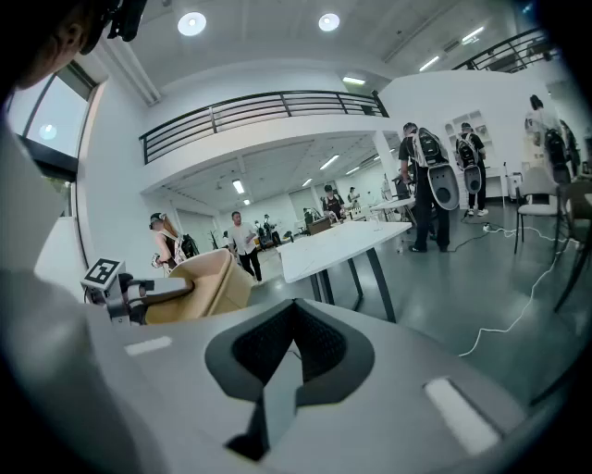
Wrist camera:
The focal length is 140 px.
- For this image, determine the depth of pixel (280, 148). (in m) Tell me briefly.
- The scene depth at pixel (280, 148) is 3.2 m.
- camera to pixel (184, 177) distance pls
(in m) Use a full sentence.
- Relative to the camera, pixel (184, 177) sits at a depth of 2.6 m.
- Is the distance from the camera to pixel (179, 176) greater than the distance to pixel (330, 263)?
- yes
- Tell me if pixel (336, 139) is beyond 6.5 m from the camera.
- no
- Report the point-to-point distance between pixel (184, 177) and pixel (336, 139). (in m) Tell me briefly.
- The Euclidean distance from pixel (184, 177) to pixel (336, 139) measures 4.0 m.
- Where along the depth axis is pixel (289, 277), counting from the camera (m)? Tell me briefly.
- The picture puts pixel (289, 277) at a depth of 0.6 m.
